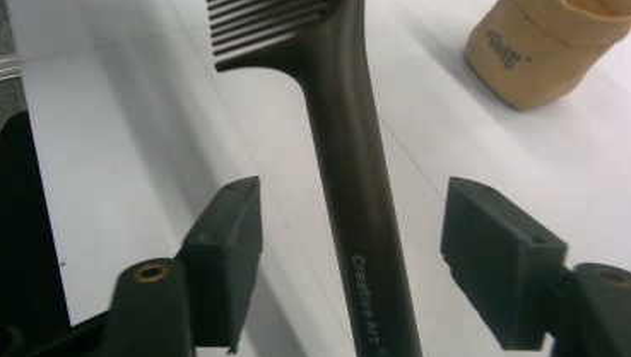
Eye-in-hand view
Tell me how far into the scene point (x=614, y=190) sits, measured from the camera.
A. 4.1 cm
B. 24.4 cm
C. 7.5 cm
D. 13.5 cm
B. 24.4 cm
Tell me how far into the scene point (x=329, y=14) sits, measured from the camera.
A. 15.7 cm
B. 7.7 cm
B. 7.7 cm
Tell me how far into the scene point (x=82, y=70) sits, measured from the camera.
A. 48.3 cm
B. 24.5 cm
B. 24.5 cm
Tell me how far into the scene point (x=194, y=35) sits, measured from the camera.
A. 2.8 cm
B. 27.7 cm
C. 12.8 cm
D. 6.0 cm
B. 27.7 cm
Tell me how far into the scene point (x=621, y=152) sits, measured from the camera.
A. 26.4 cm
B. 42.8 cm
A. 26.4 cm
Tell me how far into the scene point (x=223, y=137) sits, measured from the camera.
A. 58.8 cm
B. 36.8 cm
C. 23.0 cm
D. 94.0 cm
C. 23.0 cm
